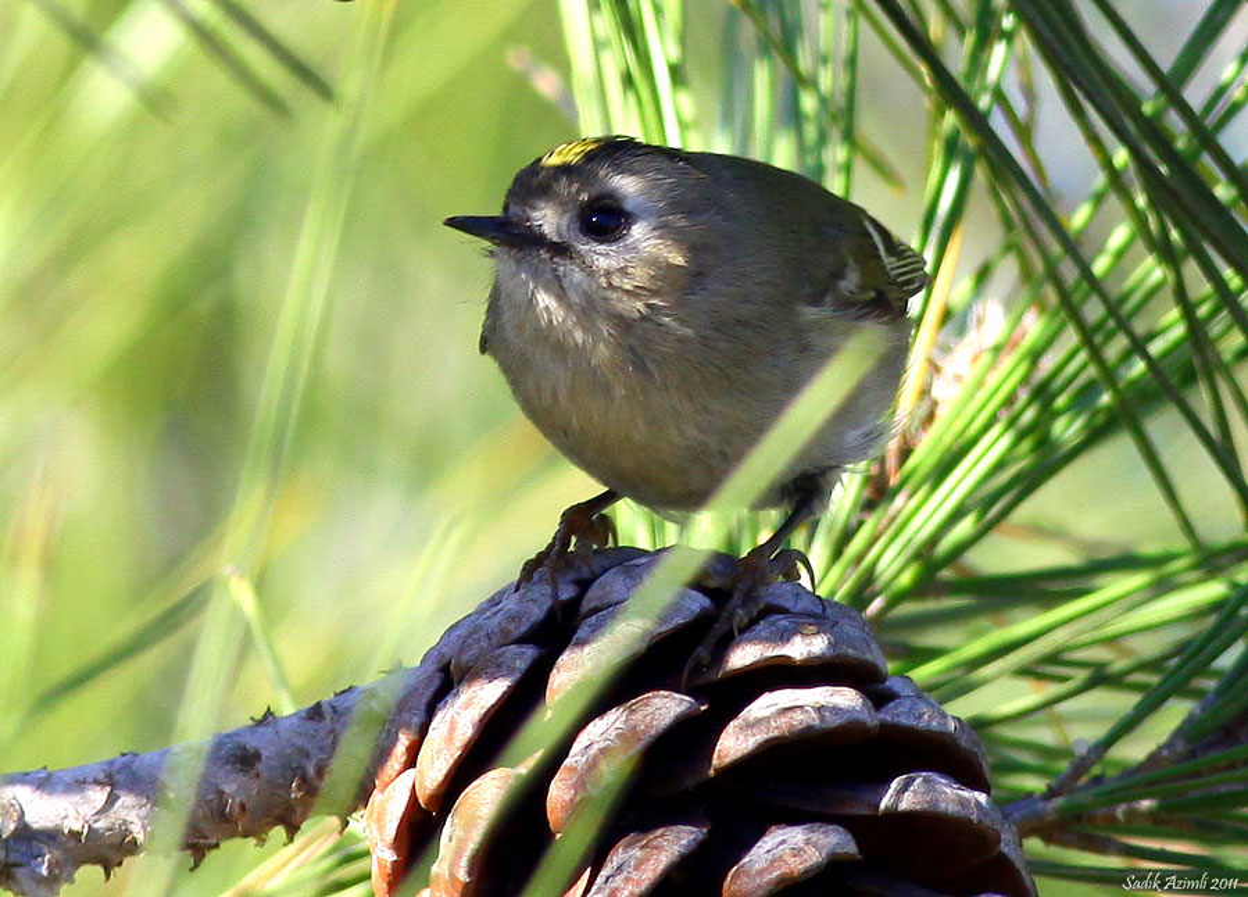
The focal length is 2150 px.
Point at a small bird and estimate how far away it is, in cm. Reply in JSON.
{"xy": [687, 324], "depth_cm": 24.8}
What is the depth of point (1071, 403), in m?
0.210
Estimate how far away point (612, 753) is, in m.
0.167
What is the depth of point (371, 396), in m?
0.256
